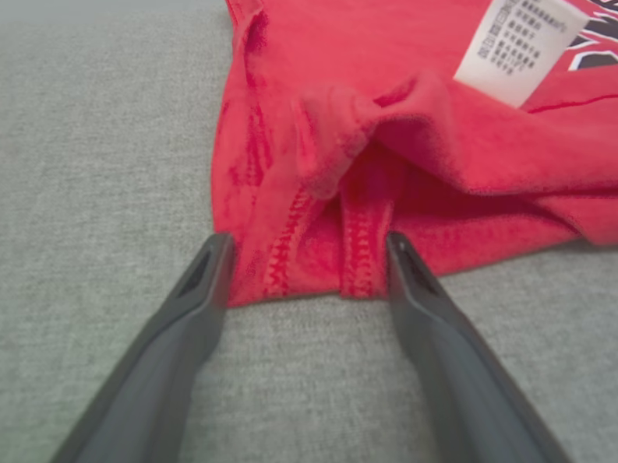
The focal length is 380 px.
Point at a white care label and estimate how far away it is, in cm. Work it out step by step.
Pixel: (531, 24)
Opposite edges: (481, 22), (554, 64)
Size in the image = sqrt((554 - 481)^2 + (64 - 22)^2) = 84 px
Real size ≈ 2.4 cm
Distance from the camera = focal length * real size / size in the image = 380 * 2.4 / 84 = 10.9 cm
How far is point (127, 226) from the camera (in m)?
0.113
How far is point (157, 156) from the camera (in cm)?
13.3
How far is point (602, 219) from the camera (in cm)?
9.9
